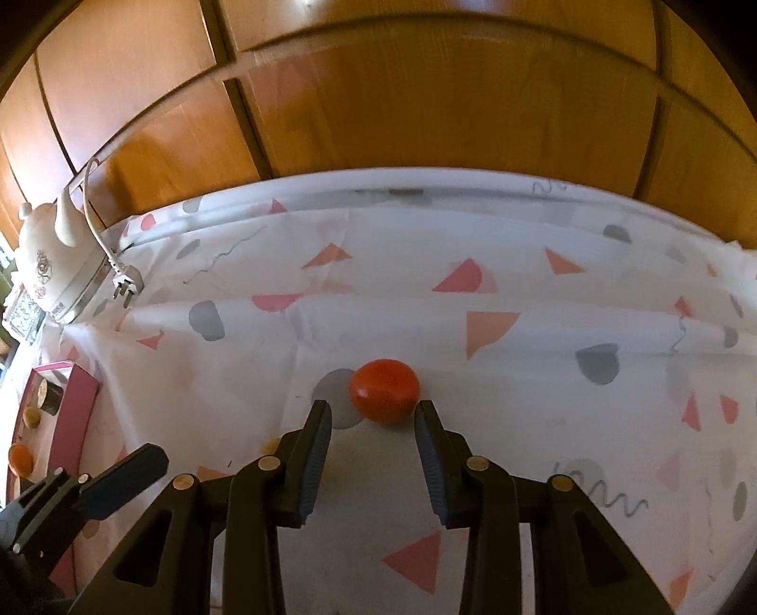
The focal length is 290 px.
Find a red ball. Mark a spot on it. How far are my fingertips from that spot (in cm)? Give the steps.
Where the fingertips would meet: at (375, 408), depth ≈ 12.9 cm
Red ball: at (384, 389), depth ≈ 11.8 cm
Ahead = object depth - fingertip depth = 11.8 - 12.9 = -1.1 cm
Right of the fingertips ≈ 0.4 cm
Down from the fingertips ≈ -1.1 cm
Distance = √(ahead² + right² + down²) = √((-1.1)² + 0.4² + (-1.1)²) = 1.6 cm
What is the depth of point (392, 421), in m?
0.12
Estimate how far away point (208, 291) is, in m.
0.20
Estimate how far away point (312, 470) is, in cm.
8.1
